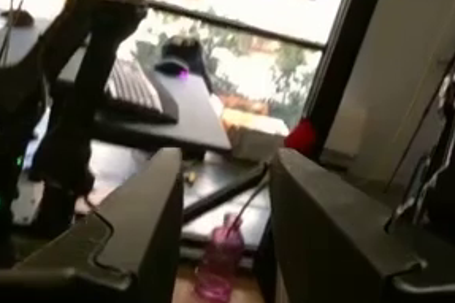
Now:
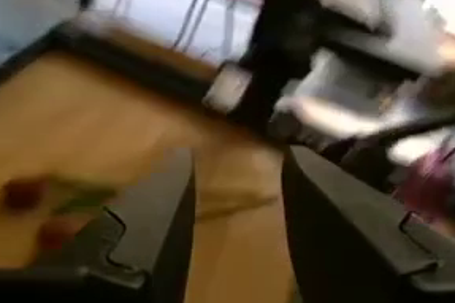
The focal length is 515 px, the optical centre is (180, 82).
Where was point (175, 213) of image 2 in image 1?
on the gripper
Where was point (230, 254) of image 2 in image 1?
out of view
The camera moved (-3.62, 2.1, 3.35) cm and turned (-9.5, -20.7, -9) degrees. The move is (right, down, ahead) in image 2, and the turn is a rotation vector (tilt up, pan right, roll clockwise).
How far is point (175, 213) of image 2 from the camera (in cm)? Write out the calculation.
Same point in image 1: it moves with the camera, so can't triangulate
Estimated depth ~ 7.5 cm
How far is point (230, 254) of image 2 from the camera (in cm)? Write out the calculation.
Same point in image 1: out of view, so can't triangulate
Estimated depth ~ 59.8 cm
